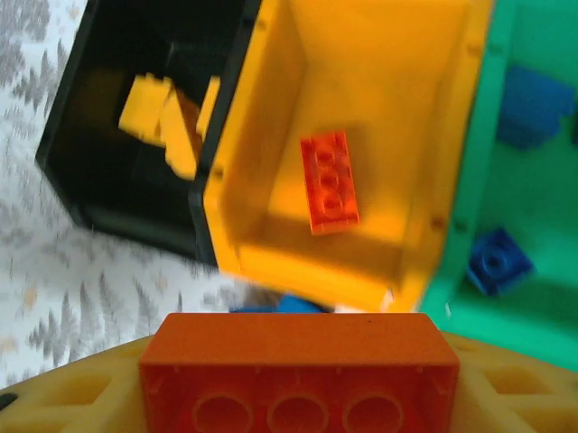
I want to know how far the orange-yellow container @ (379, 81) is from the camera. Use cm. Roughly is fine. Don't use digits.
Twenty-five centimetres.

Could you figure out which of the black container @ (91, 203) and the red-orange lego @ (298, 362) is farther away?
The black container.

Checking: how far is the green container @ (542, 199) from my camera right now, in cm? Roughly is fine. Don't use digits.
Twenty-two centimetres.

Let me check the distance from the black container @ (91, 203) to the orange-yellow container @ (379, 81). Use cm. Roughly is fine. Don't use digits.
Twenty-two centimetres.

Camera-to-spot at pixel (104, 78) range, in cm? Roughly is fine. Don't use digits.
Twenty-four centimetres.

